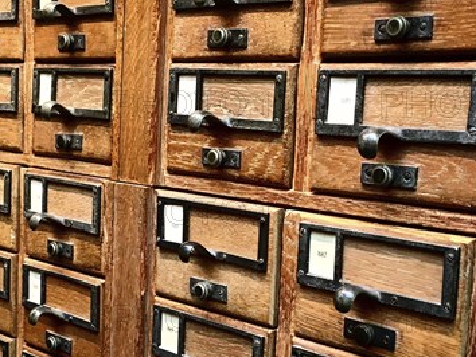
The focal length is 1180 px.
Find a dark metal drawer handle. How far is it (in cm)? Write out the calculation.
Position in the image: (352, 294)
Endpoints: (334, 299), (381, 293)
Span in pixels = sqrt((381 - 334)^2 + (299 - 293)^2) = 47 px
Physical span ≈ 3.6 cm
Depth = focal length * physical span / span in pixels = 1180 * 3.6 / 47 = 90.4 cm
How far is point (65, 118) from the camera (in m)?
1.178
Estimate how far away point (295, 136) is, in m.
0.962
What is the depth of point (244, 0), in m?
0.980
